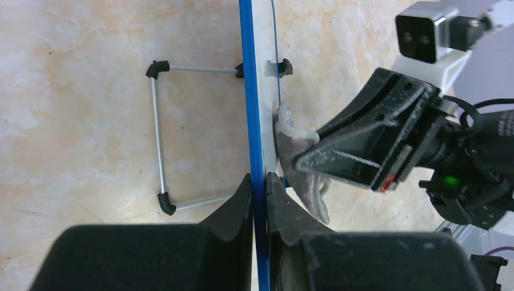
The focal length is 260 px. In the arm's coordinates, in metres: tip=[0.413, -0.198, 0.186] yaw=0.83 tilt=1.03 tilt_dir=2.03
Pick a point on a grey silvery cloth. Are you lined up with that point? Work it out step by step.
Grey silvery cloth: at (295, 139)
Where the gripper would land, going straight down: (184, 169)
Gap right in the image ≈ 0.054 m
Gap up in the image ≈ 0.027 m
Image right, in the arm's axes = (cos(yaw), sin(yaw)) = (cos(0.83), sin(0.83)) = (0.675, 0.738)
Image up, in the arm's axes = (-sin(yaw), cos(yaw)) = (-0.738, 0.675)
Move = gap right × image right + gap up × image up = 0.054 × (0.675, 0.738) + 0.027 × (-0.738, 0.675) = (0.017, 0.058) m
New position = tip + move = (0.413, -0.198) + (0.017, 0.058) = (0.430, -0.140) m
Length of the move = √(0.017² + 0.058²) = 0.060 m
Lined up (within 0.02 m)? 0.060 ≥ 0.02, so no
